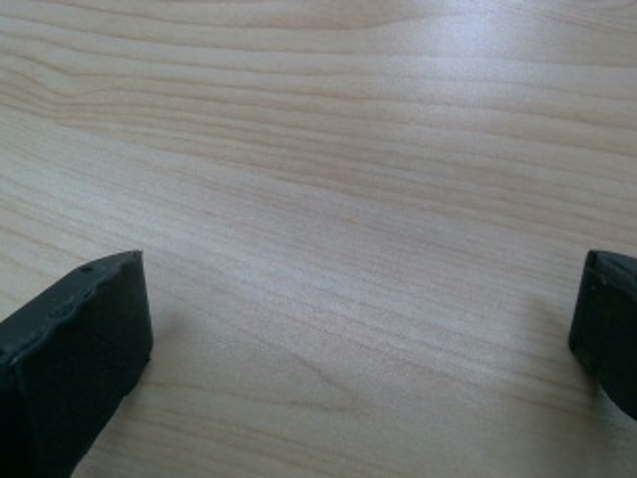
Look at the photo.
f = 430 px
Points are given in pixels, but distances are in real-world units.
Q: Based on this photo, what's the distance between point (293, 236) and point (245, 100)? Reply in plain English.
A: As the crow flies, point (293, 236) to point (245, 100) is 4.8 cm.
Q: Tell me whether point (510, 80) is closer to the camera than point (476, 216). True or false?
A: False
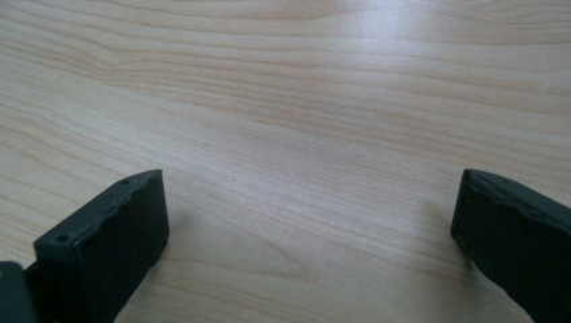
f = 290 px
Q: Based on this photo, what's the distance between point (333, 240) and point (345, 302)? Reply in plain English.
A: As the crow flies, point (333, 240) to point (345, 302) is 1.9 cm.
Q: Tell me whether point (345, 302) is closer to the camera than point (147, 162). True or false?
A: True
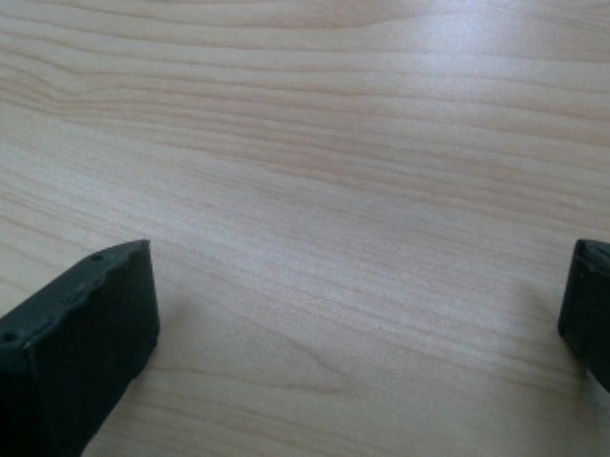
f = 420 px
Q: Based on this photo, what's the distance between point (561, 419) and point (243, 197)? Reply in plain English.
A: As the crow flies, point (561, 419) to point (243, 197) is 9.2 cm.
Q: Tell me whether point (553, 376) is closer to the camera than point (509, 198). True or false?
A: True
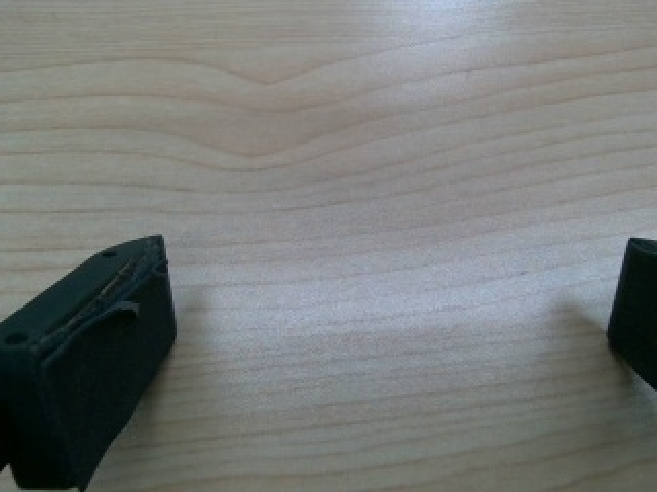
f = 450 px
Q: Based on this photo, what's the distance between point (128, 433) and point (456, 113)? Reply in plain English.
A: As the crow flies, point (128, 433) to point (456, 113) is 11.3 cm.
